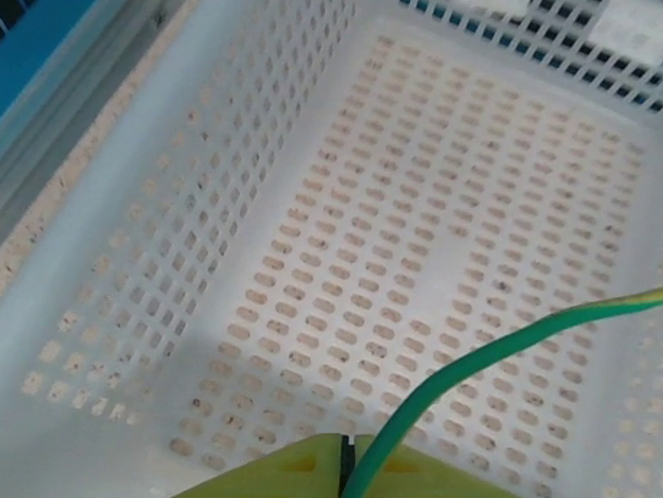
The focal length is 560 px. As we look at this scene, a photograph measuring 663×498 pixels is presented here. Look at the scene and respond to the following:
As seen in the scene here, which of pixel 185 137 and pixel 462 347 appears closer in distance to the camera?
pixel 185 137

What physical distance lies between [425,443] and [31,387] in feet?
0.540

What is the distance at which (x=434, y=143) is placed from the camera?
1.007 feet

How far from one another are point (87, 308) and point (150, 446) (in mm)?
95

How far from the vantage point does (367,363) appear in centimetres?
26.7

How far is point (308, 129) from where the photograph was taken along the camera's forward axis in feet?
0.983

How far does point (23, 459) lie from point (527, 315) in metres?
0.226

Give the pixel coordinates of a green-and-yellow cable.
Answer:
(526, 331)

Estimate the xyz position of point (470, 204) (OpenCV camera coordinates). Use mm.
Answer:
(73, -24, 296)

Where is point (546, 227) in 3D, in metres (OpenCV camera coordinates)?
(0.114, -0.011, 0.297)

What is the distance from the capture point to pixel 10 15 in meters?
0.316

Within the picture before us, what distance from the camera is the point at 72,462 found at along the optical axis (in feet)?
0.635

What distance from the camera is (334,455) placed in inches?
3.19

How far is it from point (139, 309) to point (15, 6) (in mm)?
215

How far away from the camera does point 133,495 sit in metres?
0.242

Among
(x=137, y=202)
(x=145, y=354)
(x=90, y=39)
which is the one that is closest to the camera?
(x=137, y=202)

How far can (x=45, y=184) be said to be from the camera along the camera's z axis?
0.999ft

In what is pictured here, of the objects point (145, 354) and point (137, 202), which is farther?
point (145, 354)
